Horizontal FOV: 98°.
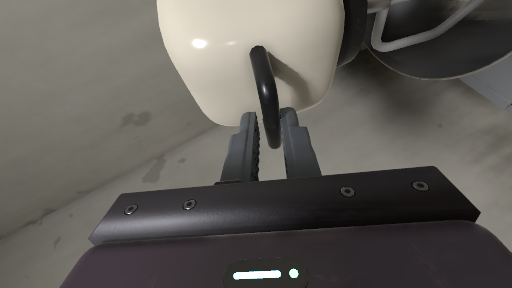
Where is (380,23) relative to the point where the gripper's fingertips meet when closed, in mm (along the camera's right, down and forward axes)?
(104, -94, 43)

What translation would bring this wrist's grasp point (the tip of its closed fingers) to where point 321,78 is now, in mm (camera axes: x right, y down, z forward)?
(38, -32, 2)

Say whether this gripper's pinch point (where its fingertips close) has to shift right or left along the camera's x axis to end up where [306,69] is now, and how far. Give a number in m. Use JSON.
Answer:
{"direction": "right", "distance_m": 0.024}

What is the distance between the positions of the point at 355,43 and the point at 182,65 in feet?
0.419

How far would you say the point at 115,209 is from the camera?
7.8 centimetres

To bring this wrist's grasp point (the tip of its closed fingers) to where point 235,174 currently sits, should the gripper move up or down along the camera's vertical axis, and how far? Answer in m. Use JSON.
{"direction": "down", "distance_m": 0.030}

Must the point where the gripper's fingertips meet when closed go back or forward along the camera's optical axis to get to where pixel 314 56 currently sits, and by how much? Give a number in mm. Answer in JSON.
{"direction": "back", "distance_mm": 19}

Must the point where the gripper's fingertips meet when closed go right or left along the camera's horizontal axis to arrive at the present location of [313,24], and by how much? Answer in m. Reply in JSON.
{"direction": "right", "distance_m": 0.023}

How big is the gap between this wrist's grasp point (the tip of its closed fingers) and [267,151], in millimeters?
613

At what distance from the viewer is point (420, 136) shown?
0.724 m

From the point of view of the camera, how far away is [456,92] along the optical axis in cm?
77.7

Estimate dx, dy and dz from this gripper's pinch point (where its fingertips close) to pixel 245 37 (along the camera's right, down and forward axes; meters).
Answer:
(-0.016, -0.045, -0.035)

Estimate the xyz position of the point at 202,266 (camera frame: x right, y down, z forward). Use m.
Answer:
(-0.013, 0.030, 0.055)

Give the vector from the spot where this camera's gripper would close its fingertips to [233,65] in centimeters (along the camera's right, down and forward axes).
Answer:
(-2.3, -3.2, -2.5)

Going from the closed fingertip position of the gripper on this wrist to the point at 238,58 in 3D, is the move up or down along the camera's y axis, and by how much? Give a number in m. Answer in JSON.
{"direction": "up", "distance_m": 0.035}

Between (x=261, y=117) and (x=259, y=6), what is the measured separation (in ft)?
0.279

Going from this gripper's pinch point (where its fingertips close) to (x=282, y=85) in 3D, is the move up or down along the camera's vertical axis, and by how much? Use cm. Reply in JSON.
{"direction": "up", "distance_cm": 2.6}

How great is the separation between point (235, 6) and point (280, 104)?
0.076m

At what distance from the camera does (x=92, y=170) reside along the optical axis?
0.716 metres

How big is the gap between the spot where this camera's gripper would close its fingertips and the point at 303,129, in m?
0.041
